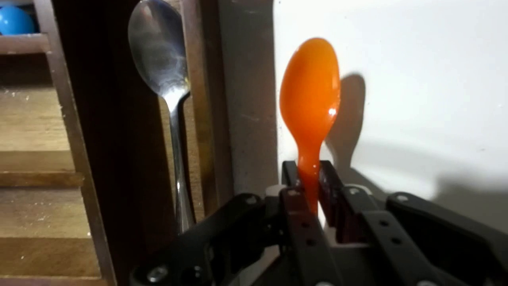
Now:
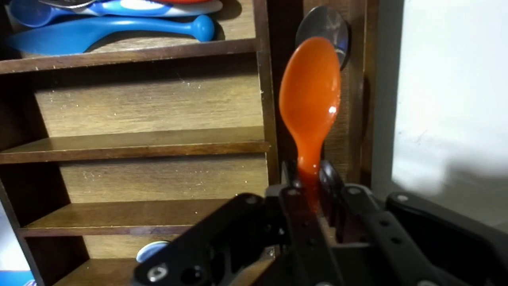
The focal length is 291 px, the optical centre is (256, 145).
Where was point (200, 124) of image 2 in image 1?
[34, 144]
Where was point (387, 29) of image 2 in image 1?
[255, 37]
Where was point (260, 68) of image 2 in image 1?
[54, 76]
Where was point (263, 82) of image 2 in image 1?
[61, 93]
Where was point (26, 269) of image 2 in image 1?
out of view
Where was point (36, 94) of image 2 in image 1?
out of view
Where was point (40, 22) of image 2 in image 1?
out of view
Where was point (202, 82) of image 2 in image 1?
[31, 92]
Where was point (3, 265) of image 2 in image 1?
out of view
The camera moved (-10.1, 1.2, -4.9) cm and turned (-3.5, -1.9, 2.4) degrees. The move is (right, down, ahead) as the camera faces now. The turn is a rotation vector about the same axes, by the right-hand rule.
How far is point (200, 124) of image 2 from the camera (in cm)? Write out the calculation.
In image 1: (34, 144)
Lens distortion: small
Without the rotation = (34, 144) rotated by (3.5, 1.9, -2.4) degrees = (48, 135)
Shift in x = 48 - 200 = -152 px
Pixels from centre = 48 - 256 = -208 px
Depth = (focal length × move right - pixels from centre × move ahead) / shift = (291 × (-10.1) - (-208) × (-4.9)) / (-152) = (-2939.1 - 1019.2) / (-152) = -3958.3 / (-152) = 26.0 cm
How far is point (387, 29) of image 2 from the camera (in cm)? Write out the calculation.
In image 1: (255, 37)
Lens distortion: small
Without the rotation = (255, 37) rotated by (3.5, 1.9, -2.4) degrees = (260, 16)
Shift in x = 260 - 387 = -127 px
Pixels from centre = 260 - 256 = 4 px
Depth = (focal length × move right - pixels from centre × move ahead) / shift = (291 × (-10.1) - 4 × (-4.9)) / (-127) = (-2939.1 - (-19.6)) / (-127) = -2919.5 / (-127) = 23.0 cm
